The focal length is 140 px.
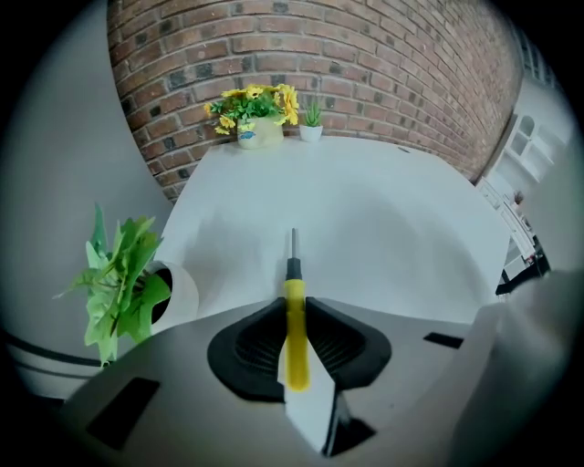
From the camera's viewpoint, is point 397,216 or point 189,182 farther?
point 189,182

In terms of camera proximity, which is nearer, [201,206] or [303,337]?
[303,337]

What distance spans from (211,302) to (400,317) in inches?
7.04

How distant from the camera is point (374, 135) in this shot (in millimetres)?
446

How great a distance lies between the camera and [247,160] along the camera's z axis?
0.274 m

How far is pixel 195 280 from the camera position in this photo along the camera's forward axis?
11.7cm

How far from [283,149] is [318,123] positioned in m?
0.133

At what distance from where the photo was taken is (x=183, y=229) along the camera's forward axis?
156 mm

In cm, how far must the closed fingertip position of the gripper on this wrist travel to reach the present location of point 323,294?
2.0

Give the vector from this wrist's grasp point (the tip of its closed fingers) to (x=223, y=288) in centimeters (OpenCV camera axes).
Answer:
(-7.3, -0.1, 0.5)

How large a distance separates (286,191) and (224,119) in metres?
0.228

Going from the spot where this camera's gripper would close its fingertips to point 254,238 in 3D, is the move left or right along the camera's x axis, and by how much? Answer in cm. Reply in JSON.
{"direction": "left", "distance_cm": 5.1}

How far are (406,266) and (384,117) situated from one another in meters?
0.600

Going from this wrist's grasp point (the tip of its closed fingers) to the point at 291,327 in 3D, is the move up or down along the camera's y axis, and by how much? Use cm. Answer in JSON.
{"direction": "down", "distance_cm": 2.1}

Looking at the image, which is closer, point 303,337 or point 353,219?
point 303,337

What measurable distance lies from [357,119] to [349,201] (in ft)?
1.432

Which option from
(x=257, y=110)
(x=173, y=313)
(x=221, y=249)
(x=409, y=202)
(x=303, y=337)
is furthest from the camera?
(x=257, y=110)

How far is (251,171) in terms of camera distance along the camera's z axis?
0.241m

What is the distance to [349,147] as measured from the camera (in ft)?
1.162

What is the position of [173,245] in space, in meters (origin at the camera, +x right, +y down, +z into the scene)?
(-0.148, 0.017, 0.140)

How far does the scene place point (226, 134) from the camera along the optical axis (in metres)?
0.345

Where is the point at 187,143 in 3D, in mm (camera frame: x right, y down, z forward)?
(-327, -276, 322)

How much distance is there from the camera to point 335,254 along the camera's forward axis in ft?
0.462

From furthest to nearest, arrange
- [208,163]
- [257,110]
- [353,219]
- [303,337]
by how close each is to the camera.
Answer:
[208,163], [257,110], [353,219], [303,337]

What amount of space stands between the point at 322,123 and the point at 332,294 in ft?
1.658

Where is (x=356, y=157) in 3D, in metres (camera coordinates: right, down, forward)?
(0.162, -0.191, 0.308)

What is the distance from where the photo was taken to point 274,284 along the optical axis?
121 mm
